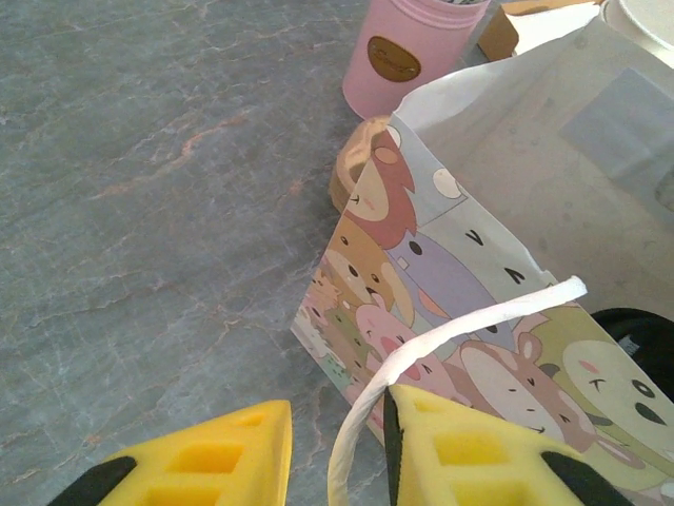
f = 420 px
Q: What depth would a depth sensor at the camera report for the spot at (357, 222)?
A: The z-distance from the camera to the spot at (357, 222) is 16.7 centimeters.
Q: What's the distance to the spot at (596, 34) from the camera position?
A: The scene depth at the spot at (596, 34) is 16.5 centimeters.
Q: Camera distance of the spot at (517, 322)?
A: The scene depth at the spot at (517, 322) is 12.8 centimeters.
